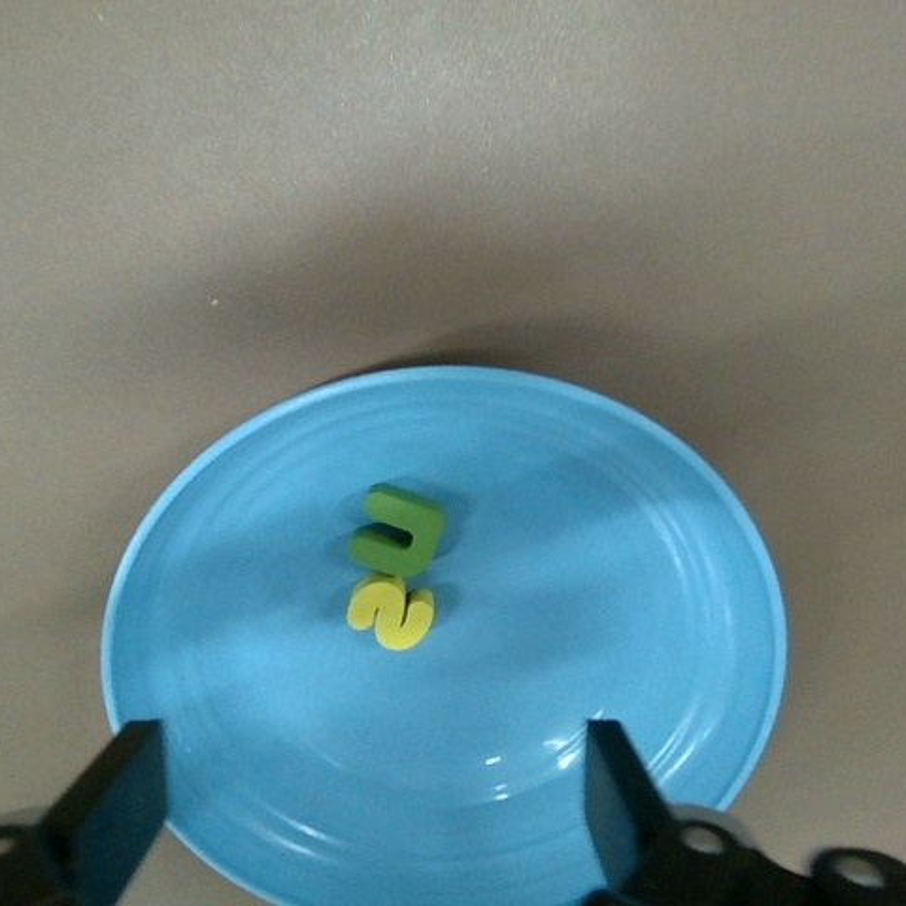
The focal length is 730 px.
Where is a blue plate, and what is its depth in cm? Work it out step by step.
Position in the image: (663, 565)
Endpoints: (102, 636), (786, 636)
Size in pixels = 786 − 102 = 684 px
Physical size ≈ 19.0 cm
Distance from the camera = focal length × physical size ÷ size in pixels = 730 × 19.0 ÷ 684 = 20.3 cm
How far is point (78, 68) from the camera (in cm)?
17.5
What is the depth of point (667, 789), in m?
0.236
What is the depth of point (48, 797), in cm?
25.2
